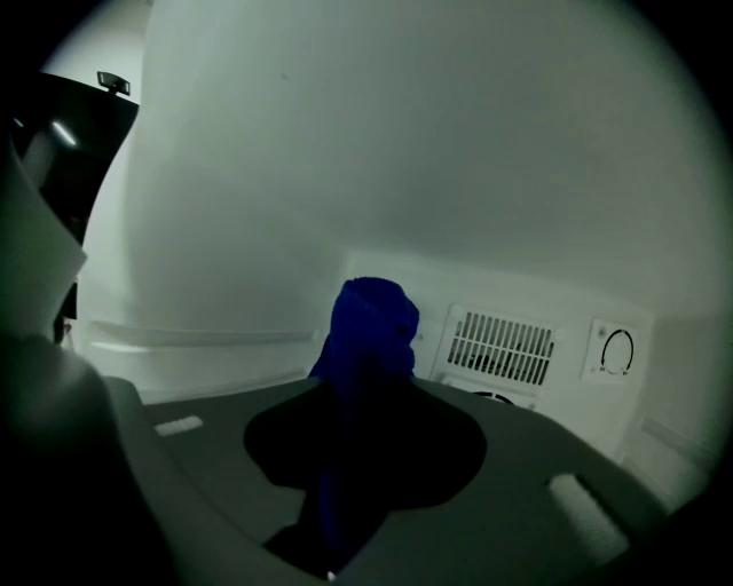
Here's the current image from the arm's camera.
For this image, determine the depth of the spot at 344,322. Approximately 8.2 cm.
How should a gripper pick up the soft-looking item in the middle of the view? Pinch a fold and lift gently.
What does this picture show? A dim, wide-angle view from a gripper shows a dark blue, fabric-like item in front of a pale compartment with a slatted vent and a round dial marking on its back wall.
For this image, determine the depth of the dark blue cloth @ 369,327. I'd say 8.2 cm.
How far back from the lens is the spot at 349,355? Estimated at 7.5 cm.
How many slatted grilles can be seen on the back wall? There is one slatted grille on the back wall.
